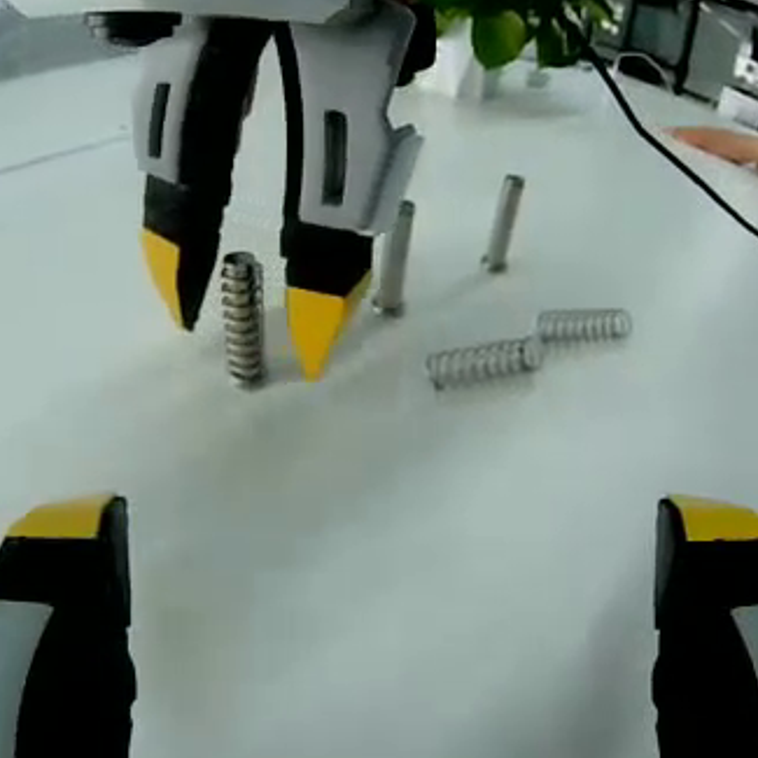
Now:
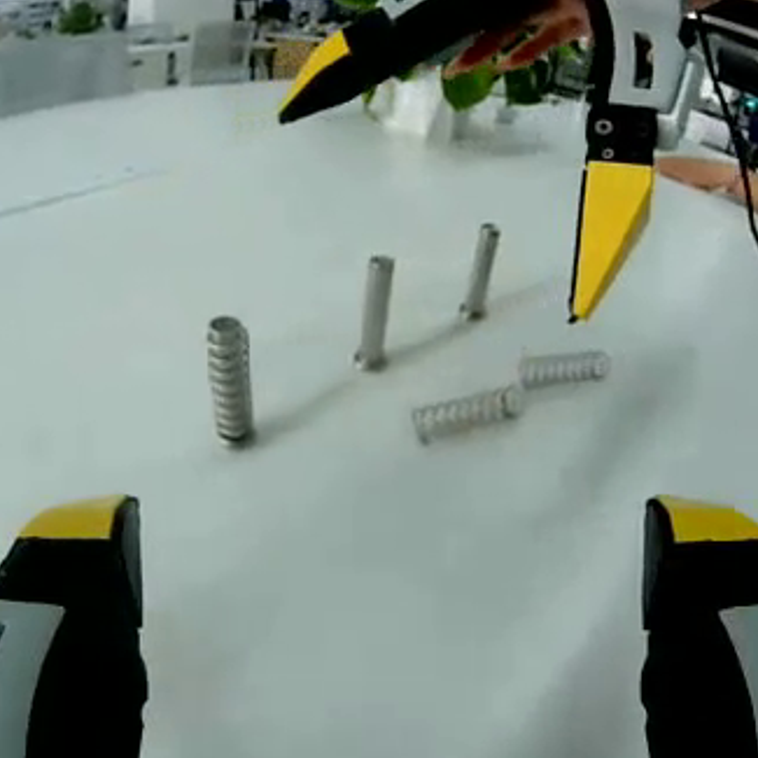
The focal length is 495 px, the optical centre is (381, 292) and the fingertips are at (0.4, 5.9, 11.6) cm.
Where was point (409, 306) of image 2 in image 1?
[430, 256]
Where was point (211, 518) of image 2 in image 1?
[219, 464]
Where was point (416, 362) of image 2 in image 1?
[434, 310]
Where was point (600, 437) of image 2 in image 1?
[618, 397]
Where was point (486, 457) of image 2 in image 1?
[500, 411]
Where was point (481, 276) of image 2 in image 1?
[504, 228]
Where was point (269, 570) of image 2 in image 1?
[274, 515]
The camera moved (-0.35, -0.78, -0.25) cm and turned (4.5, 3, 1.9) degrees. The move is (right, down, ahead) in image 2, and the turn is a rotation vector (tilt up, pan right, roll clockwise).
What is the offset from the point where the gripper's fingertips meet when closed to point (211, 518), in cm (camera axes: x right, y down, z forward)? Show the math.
Match in image 1: (219, 464)
Lens distortion: too large to triangulate
Depth by eye ≈ 16.4 cm
Right of the camera ≈ -6.4 cm
Down from the camera ≈ 8.5 cm
From the fingertips = (right, down, depth) - fingertips = (-6.4, 8.5, 16.4) - (0.4, 5.9, 11.6) = (-6.8, 2.6, 4.8) cm
Between the fingers? no
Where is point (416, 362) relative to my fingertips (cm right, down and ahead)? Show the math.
Match in image 1: (434, 310)
Lens distortion: too large to triangulate
Depth by eye ≈ 26.0 cm
Right of the camera = (x - centre x) * depth / focal length = (416 - 381) * 26.0 / 495 = 1.8 cm
Down from the camera = (y - centre y) * depth / focal length = (362 - 292) * 26.0 / 495 = 3.7 cm
From the fingertips = (right, down, depth) - fingertips = (1.8, 3.7, 26.0) - (0.4, 5.9, 11.6) = (1.4, -2.2, 14.4) cm
Between the fingers? no
